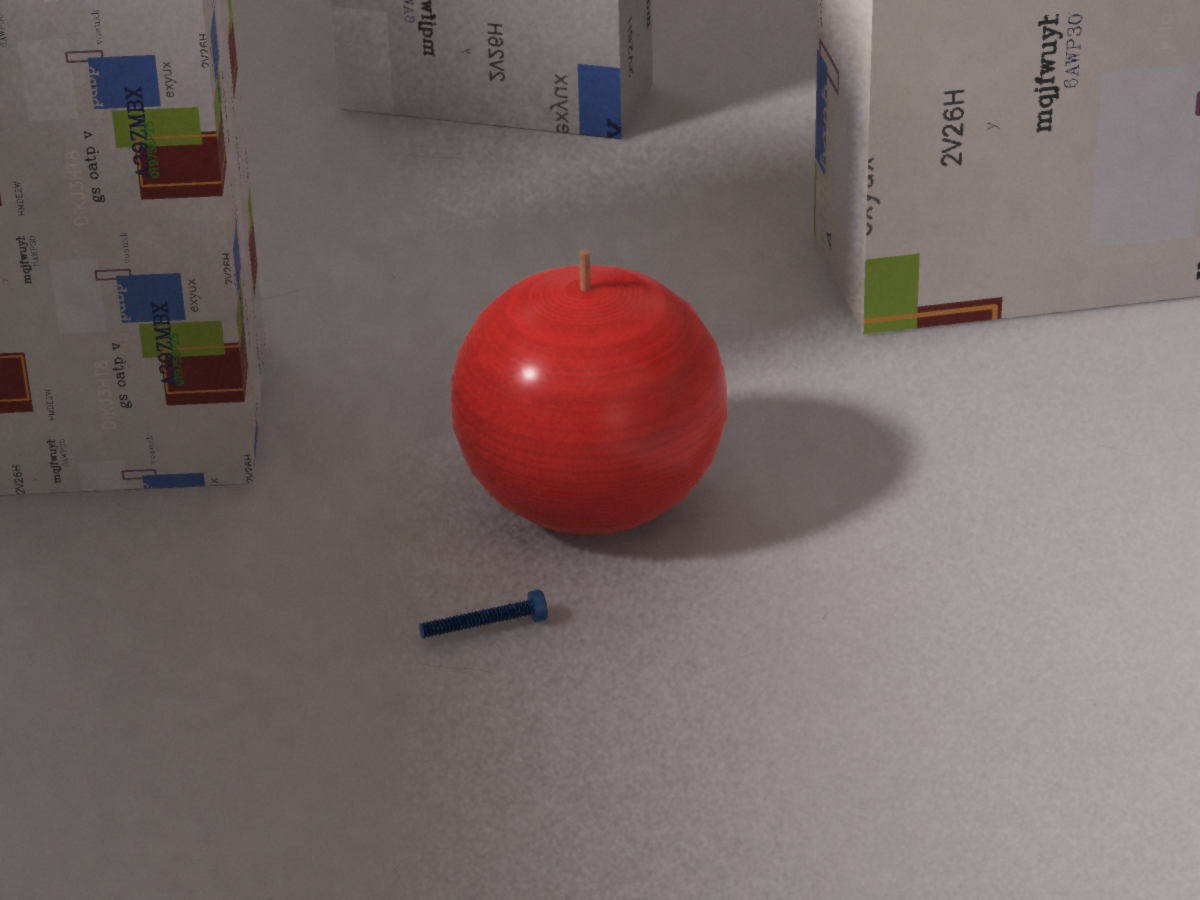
**Question:** Where along the depth axis is the bolt at (489, 616), counting from the camera? Use a full sentence.
**Answer:** In camera coordinates, the bolt at (489, 616) has a depth of 713 millimetres.

**Question:** Say the depth of the spot at (510, 279). Use a full sentence.
**Answer:** The depth of the spot at (510, 279) is 855 millimetres.

**Question:** Estimate the distance that separates the spot at (226, 167) and the bolt at (489, 616). Use a full sentence.
**Answer:** In the real scene, the spot at (226, 167) and the bolt at (489, 616) are separated by 130 millimetres, point to point.

**Question:** Distance of the spot at (136, 153) from the lens? Use a full sentence.
**Answer:** Relative to the camera, the spot at (136, 153) sits at a depth of 716 millimetres.

**Question:** Could you check if the spot at (456, 70) is closer to the camera than 2000 millimetres? (Y/N)
**Answer:** Y

**Question:** From this vantage point, how far off is the spot at (265, 287)? Use a full sentence.
**Answer:** The camera is separated from the spot at (265, 287) by 855 millimetres.

**Question:** What's the 3D distance the spot at (456, 70) to the spot at (1093, 1)? Use a full sentence.
**Answer:** The distance separating the spot at (456, 70) and the spot at (1093, 1) is roughly 227 millimetres.

